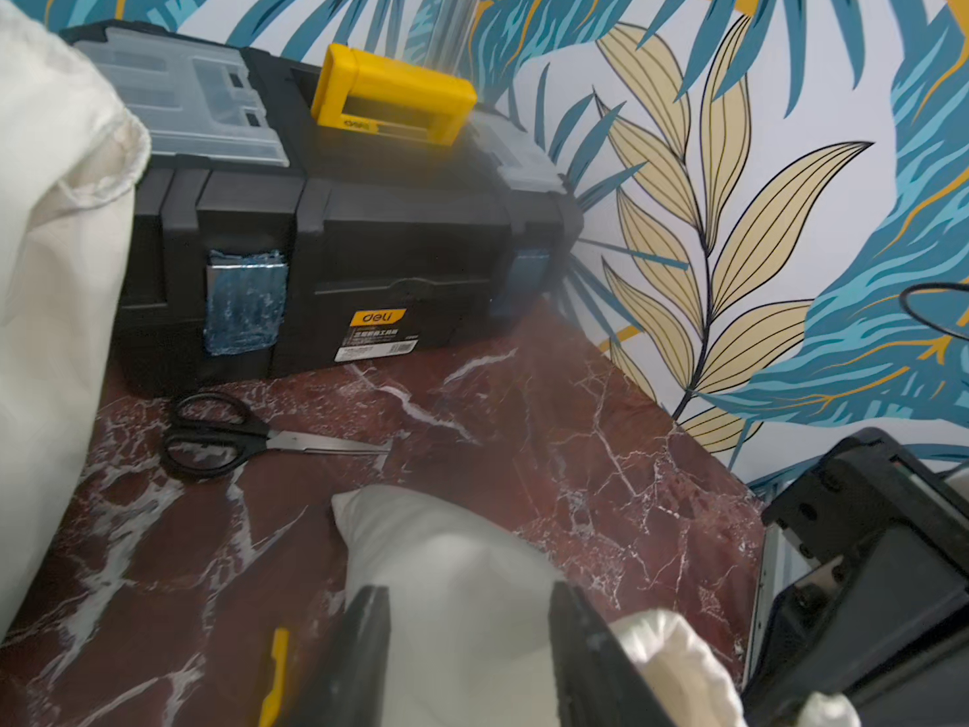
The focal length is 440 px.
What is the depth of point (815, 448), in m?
0.586
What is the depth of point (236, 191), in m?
0.258
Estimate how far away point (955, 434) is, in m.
0.500
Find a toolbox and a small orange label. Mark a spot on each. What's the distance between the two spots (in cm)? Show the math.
Toolbox: pixel (326, 246), depth ≈ 30.3 cm
Small orange label: pixel (387, 315), depth ≈ 39.6 cm
Difference in the image plane ≈ 4.5 cm
Depth difference = 39.6 - 30.3 = 9.3 cm
Distance = sqrt(difference in the image plane^2 + depth difference^2) = sqrt(4.5^2 + 9.3^2) = 10.3 cm
